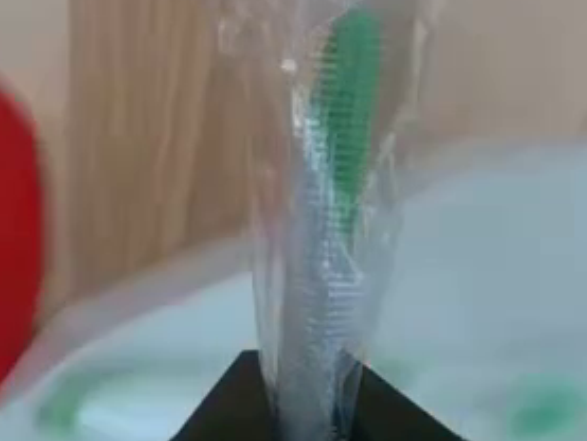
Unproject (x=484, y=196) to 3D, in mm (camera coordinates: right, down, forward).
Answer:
(64, -8, 239)

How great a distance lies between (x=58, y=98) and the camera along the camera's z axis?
0.204m

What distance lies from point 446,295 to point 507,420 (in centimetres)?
5.1

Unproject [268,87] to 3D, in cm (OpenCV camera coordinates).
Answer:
(-0.8, -4.1, 21.5)

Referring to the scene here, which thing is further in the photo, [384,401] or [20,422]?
[20,422]

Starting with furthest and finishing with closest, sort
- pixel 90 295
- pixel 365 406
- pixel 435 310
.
pixel 435 310 → pixel 90 295 → pixel 365 406

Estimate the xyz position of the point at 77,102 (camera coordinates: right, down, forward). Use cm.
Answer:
(-6.6, -3.6, 20.5)

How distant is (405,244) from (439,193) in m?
0.020

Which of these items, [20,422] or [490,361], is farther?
[490,361]

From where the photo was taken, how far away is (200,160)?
0.712 ft

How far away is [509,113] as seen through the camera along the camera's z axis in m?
0.236

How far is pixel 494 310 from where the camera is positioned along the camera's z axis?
246 mm

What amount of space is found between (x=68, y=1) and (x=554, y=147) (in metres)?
0.165

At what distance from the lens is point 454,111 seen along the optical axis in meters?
0.231

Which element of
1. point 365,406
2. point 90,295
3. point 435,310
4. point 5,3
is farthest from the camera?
point 435,310

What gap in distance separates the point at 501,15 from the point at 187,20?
10.0 cm

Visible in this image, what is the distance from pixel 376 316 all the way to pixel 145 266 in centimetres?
7.9

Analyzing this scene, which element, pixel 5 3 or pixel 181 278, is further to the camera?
pixel 181 278

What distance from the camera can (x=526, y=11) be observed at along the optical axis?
0.229 metres

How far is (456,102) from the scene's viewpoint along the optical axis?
0.758ft

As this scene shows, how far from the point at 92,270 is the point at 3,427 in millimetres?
58

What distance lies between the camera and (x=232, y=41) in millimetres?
211

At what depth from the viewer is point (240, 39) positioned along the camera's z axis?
8.30 inches
